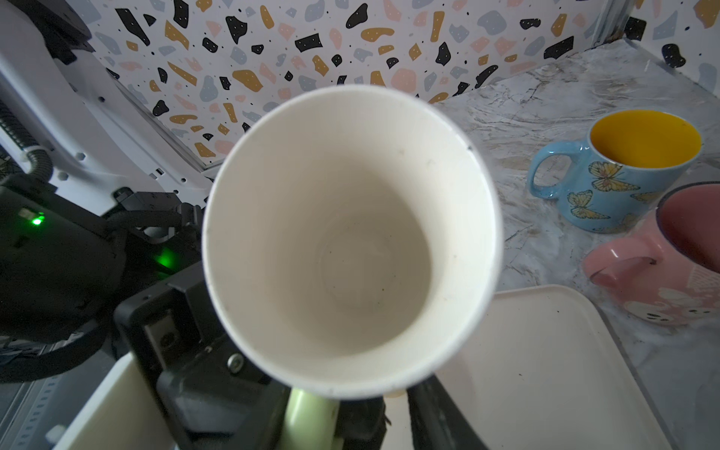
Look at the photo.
Work out how much the end effector should move sideways and vertically to point at the blue butterfly mug located at (638,149). Use cm.
=> right by 32.7cm, up by 2.8cm
How far would my fingertips travel in a straight line to get to the teal handle located at (571,149), in cm?
=> about 33.9cm
Advance the TCP 33cm along its approach direction: would it remain short of the blue butterfly mug located at (638,149)?
=> nope
